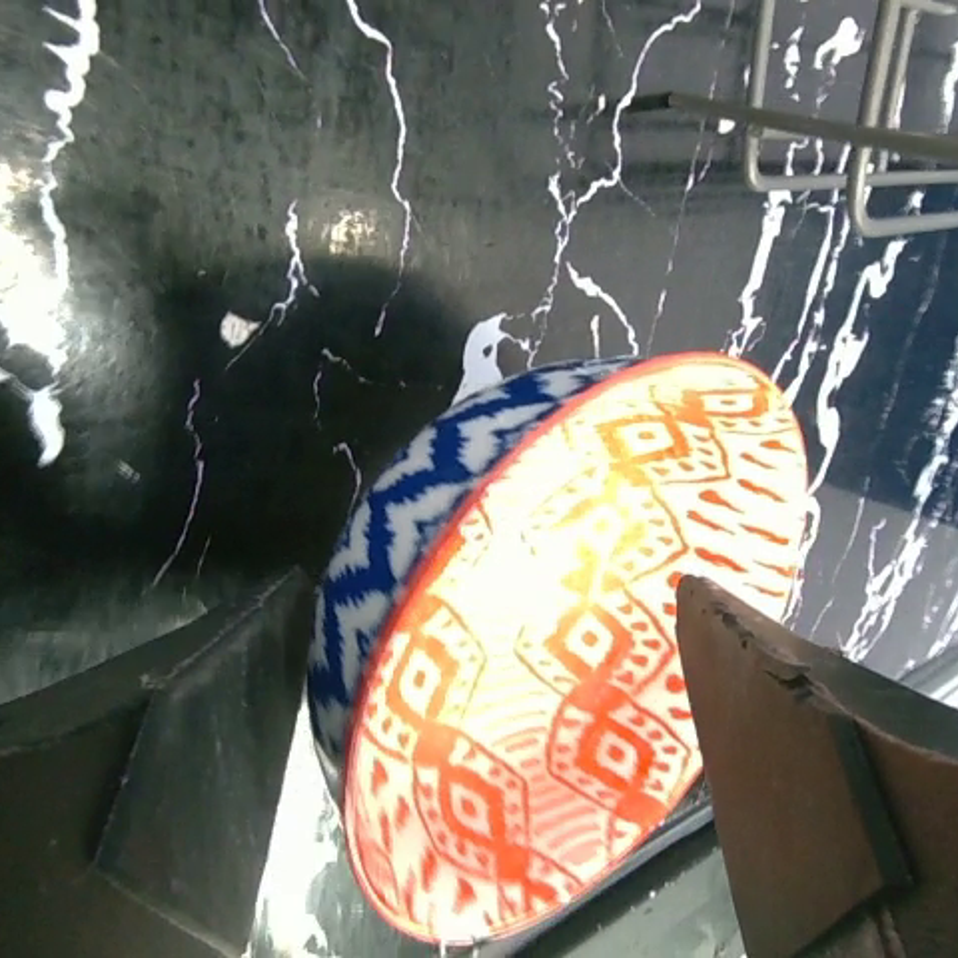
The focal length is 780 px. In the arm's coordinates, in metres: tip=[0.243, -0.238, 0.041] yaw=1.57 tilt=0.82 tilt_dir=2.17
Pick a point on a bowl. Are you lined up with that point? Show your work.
Bowl: at (497, 689)
Going straight down, the gripper lands at: (400, 525)
Gap right in the picture ≈ 0.013 m
Gap up in the picture ≈ -0.041 m
Picture right, in the arm's axes = (cos(yaw), sin(yaw)) = (cos(1.57), sin(1.57)) = (0.001, 1.000)
Picture up, in the arm's axes = (-sin(yaw), cos(yaw)) = (-1.000, 0.001)
Move = gap right × picture right + gap up × picture up = 0.013 × (0.001, 1.000) + (-0.041) × (-1.000, 0.001) = (0.041, 0.013) m
Target = tip + move = (0.243, -0.238) + (0.041, 0.013) = (0.284, -0.225) m
Distance to move = √(0.041² + 0.013²) = 0.043 m
Lined up (within 0.02 m)? 0.043 ≥ 0.02, so no
